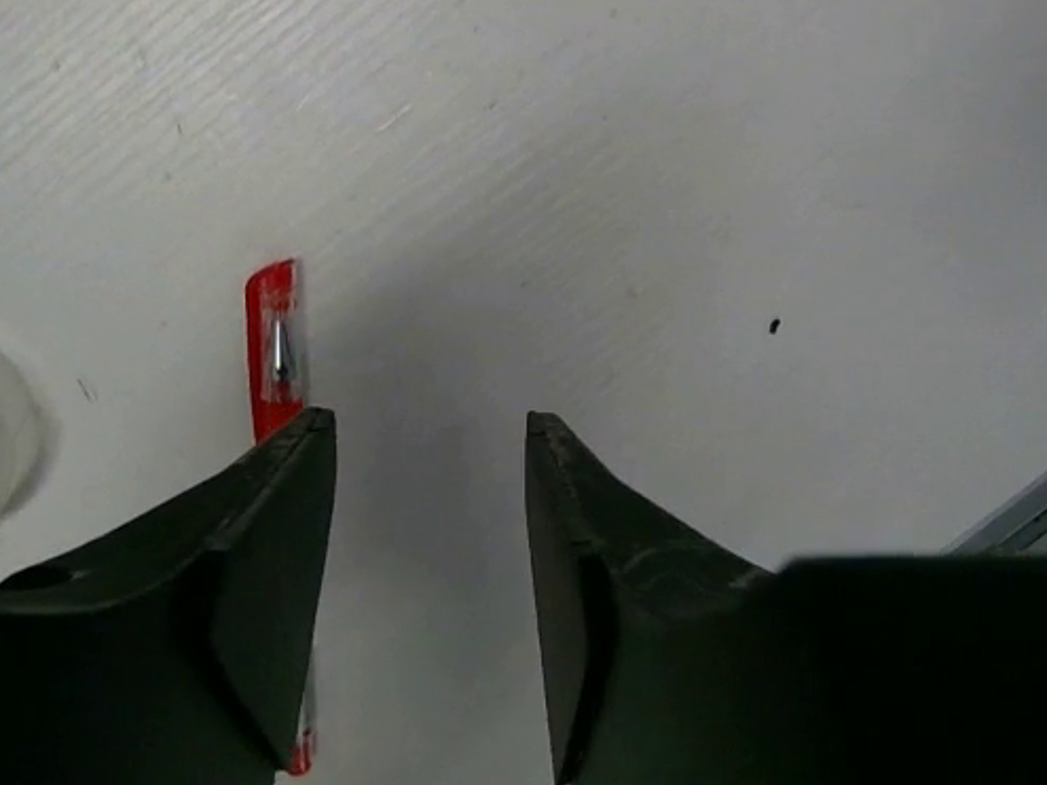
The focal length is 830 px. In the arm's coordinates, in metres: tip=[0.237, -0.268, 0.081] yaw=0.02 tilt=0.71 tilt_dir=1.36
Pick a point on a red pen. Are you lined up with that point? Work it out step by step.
Red pen: pixel (278, 339)
Going straight down, the gripper lands at: (388, 345)
Offset right in the image: about -0.028 m
Offset up in the image: about 0.004 m
Image right, in the arm's axes = (cos(yaw), sin(yaw)) = (cos(0.02), sin(0.02)) = (1.000, 0.020)
Image up, in the arm's axes = (-sin(yaw), cos(yaw)) = (-0.020, 1.000)
Move = offset right * image right + offset up * image up = -0.028 * (1.000, 0.020) + 0.004 * (-0.020, 1.000) = (-0.028, 0.003) m
Goal = tip + move = (0.237, -0.268) + (-0.028, 0.003) = (0.209, -0.265) m
Distance to move = sqrt((-0.028)^2 + 0.003^2) = 0.028 m
Lined up (within 0.02 m)? 0.028 >= 0.02, so no
